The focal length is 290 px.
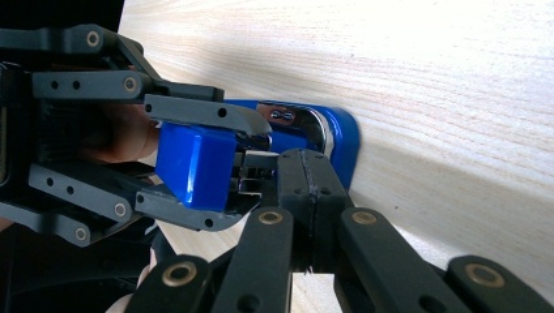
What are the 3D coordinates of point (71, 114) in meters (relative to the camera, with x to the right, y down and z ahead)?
(-0.093, -0.019, 0.127)

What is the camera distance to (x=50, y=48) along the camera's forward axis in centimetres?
10.4

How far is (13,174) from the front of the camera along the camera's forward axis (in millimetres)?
112

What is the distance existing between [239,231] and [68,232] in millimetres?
84

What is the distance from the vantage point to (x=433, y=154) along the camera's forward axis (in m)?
0.096

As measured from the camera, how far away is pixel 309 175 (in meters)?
0.078

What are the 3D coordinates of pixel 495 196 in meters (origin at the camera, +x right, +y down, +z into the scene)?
(0.064, 0.012, 0.083)

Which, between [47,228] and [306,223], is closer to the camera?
[306,223]

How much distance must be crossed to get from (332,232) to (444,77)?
70mm

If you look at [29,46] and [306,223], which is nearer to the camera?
[306,223]

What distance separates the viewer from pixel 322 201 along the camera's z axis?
0.211 feet

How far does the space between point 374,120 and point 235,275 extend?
0.090 meters

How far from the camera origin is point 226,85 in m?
0.198

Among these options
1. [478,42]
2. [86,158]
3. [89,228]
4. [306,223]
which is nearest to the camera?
[306,223]

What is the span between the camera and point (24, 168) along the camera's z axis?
115mm

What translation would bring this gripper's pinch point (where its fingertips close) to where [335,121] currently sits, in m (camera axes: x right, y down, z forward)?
(0.015, -0.020, 0.002)

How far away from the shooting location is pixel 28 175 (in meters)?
0.117

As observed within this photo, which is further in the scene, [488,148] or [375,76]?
[375,76]

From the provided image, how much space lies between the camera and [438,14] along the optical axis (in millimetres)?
100

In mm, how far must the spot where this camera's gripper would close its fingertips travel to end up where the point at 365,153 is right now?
28

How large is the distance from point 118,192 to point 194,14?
19.9cm

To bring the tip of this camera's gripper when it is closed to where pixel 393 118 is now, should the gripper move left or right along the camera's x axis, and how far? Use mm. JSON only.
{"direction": "right", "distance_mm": 36}

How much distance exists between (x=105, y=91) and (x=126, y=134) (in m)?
0.062

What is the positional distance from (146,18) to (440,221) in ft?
1.264

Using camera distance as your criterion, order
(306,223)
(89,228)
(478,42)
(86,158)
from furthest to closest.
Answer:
(86,158) → (89,228) → (478,42) → (306,223)

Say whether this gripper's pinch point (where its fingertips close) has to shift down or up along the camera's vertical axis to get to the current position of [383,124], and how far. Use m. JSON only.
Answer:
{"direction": "up", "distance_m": 0.019}

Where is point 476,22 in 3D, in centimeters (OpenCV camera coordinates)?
(6.5, -4.3, 9.1)
